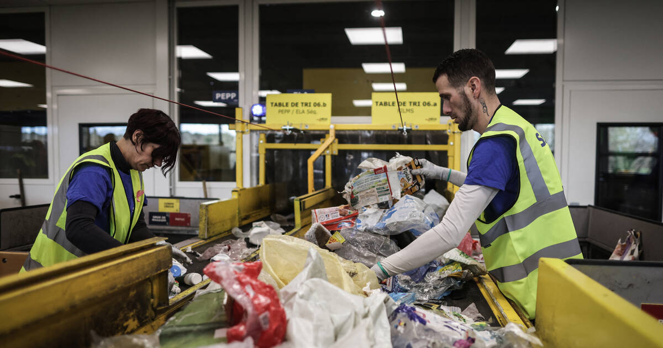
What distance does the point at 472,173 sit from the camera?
4.42 feet

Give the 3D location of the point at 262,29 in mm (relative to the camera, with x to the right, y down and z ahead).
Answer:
(-1064, -2218, 5223)

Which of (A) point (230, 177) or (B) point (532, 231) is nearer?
(B) point (532, 231)

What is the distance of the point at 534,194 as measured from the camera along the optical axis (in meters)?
1.37

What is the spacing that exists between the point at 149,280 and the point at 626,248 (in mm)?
3558

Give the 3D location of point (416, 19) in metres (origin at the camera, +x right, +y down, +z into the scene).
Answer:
(1.26, -2.29, 5.05)

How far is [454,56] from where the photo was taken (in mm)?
1595

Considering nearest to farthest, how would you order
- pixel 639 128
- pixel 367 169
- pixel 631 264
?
pixel 631 264 < pixel 367 169 < pixel 639 128

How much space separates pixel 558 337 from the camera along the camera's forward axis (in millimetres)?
948

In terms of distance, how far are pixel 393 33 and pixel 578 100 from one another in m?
2.72

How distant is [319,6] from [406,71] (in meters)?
1.65

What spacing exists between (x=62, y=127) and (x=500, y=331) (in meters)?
6.50

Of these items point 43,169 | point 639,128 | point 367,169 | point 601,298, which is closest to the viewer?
point 601,298

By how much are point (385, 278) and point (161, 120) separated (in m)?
1.28

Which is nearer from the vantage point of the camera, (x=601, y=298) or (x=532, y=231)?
(x=601, y=298)

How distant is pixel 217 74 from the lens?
534 cm

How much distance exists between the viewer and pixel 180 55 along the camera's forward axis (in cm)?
534

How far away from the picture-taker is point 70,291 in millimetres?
808

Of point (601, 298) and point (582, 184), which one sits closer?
point (601, 298)

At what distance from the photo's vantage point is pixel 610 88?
458 cm

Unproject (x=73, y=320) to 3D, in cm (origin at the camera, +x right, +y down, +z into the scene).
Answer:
(-64, 36, 84)

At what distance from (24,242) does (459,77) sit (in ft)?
12.0

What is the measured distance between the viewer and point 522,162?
4.51 feet
